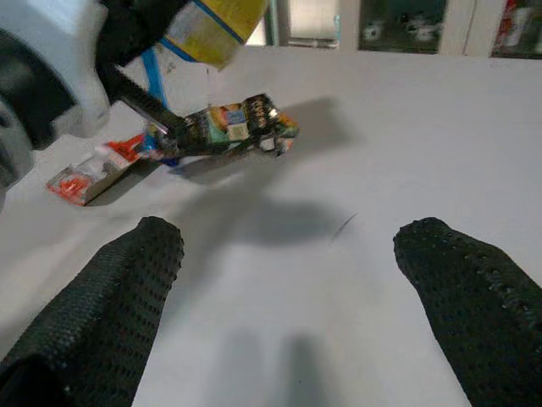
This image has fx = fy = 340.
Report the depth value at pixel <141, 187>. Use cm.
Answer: About 29.3 cm.
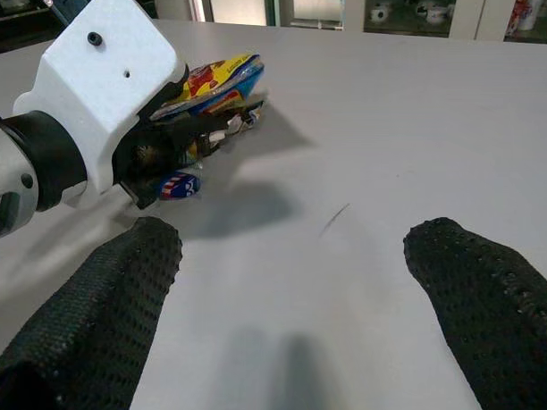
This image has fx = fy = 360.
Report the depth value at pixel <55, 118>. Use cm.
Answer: About 17.3 cm.
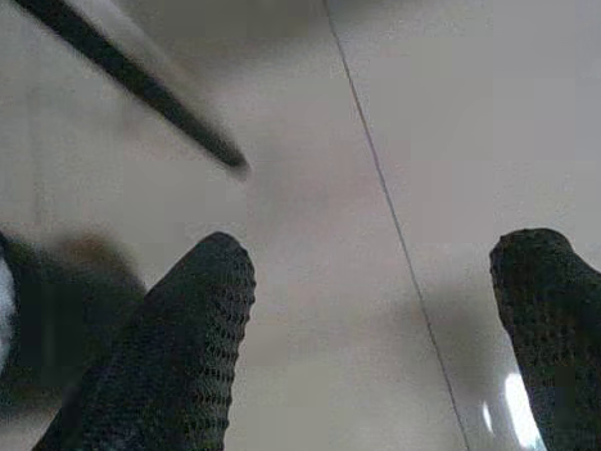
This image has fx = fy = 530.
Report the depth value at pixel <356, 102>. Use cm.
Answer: About 68.2 cm.
